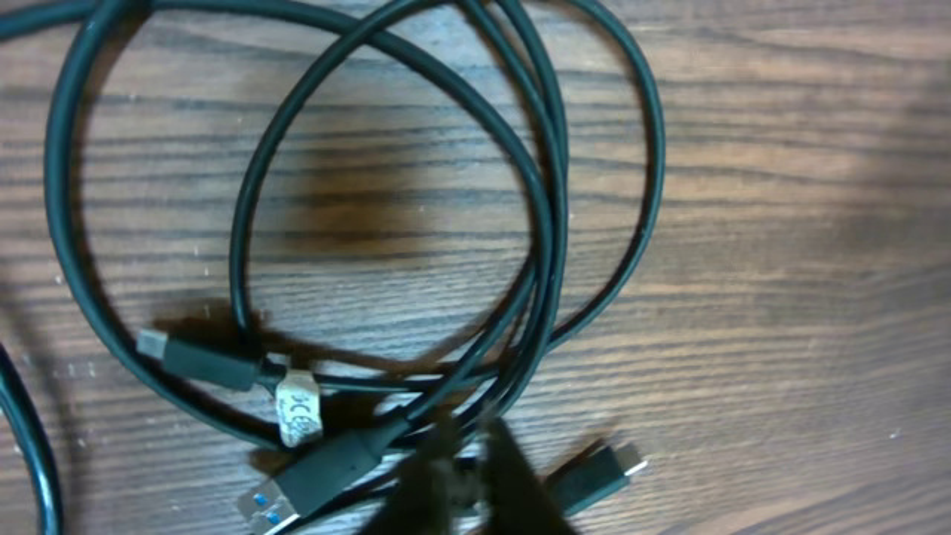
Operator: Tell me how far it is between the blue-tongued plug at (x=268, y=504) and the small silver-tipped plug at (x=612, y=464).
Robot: About 10.2 centimetres apart.
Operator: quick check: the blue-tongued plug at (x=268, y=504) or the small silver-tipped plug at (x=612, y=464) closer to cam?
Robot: Pretty sure it's the blue-tongued plug.
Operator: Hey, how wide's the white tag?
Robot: It measures about 1.1 centimetres.
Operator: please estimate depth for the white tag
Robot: Around 12.5 centimetres.
